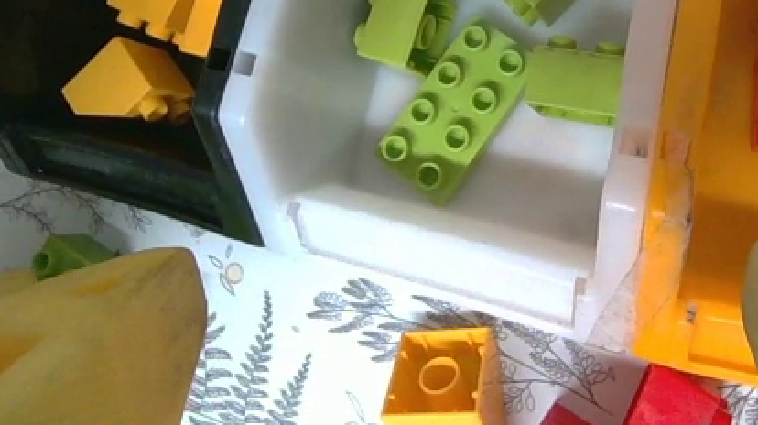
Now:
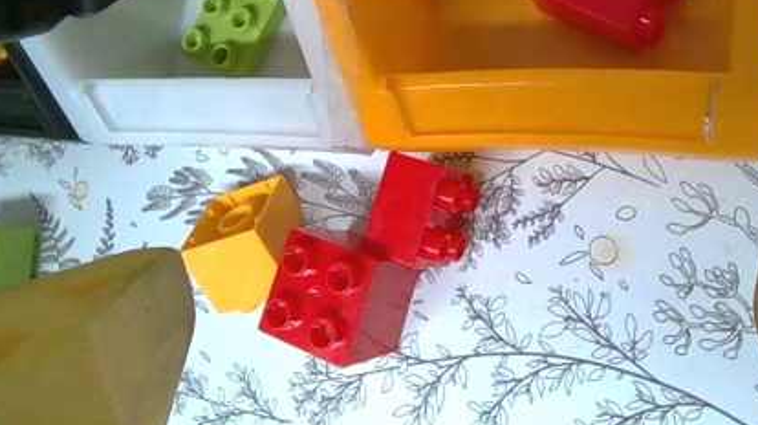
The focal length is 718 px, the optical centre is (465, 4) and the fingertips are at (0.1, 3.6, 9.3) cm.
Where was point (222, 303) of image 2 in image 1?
out of view
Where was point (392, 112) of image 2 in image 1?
[682, 340]
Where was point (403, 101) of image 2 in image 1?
[696, 330]
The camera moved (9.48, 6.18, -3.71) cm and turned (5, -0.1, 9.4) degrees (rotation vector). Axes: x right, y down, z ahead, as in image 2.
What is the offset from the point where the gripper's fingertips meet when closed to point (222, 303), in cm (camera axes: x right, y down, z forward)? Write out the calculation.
In image 1: out of view, so can't triangulate
Estimated depth ≈ 24.7 cm
Right of the camera = (x − centre x) × depth / focal length = (222 − 465) × 24.7 / 718 = -8.4 cm
Down from the camera = (y − centre y) × depth / focal length = (303 − 4) × 24.7 / 718 = 10.3 cm
From the fingertips = (right, down, depth) − fingertips = (-8.4, 10.3, 24.7) − (0.1, 3.6, 9.3) = (-8.5, 6.7, 15.4) cm
Would closing now pinch that exact spot? no
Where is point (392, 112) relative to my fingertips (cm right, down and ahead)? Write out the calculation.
In image 1: (682, 340)
Lens distortion: small
With the camera's turn undone = (682, 340) rotated by (-5, 0.1, -9.4) degrees = (753, 377)
Disparity in x = 753 − 392 = 361 px
Pixels from centre = 753 − 465 = 288 px
Depth = (focal length × move right − pixels from centre × move ahead) / disparity = (718 × 9.48 − 288 × (-3.71)) / 361 = (6806.64 − (-1068.48)) / 361 = 7875.12 / 361 = 21.8 cm
Right of the camera = (x − centre x) × depth / focal length = (392 − 465) × 21.8 / 718 = -2.2 cm
Down from the camera = (y − centre y) × depth / focal length = (112 − 4) × 21.8 / 718 = 3.3 cm
From the fingertips = (right, down, depth) − fingertips = (-2.2, 3.3, 21.8) − (0.1, 3.6, 9.3) = (-2.3, -0.3, 12.5) cm
Would closing now pinch that exact spot? no
